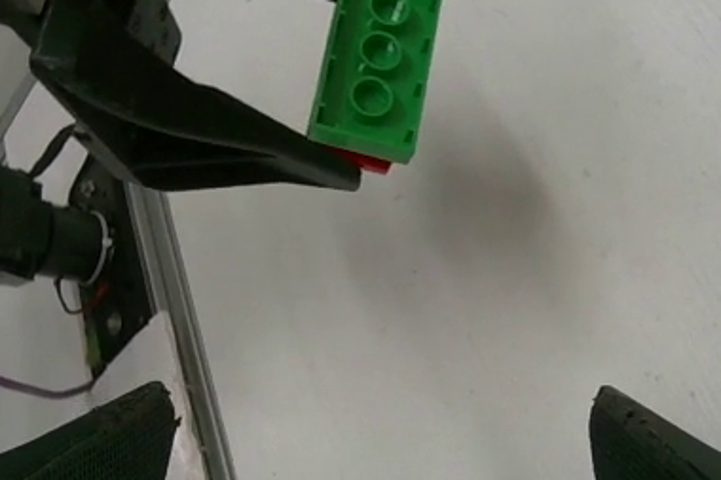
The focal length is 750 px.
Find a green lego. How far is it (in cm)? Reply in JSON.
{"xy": [386, 14], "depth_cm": 23.3}
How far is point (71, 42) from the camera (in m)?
0.178
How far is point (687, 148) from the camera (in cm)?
32.6
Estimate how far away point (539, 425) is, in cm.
35.6
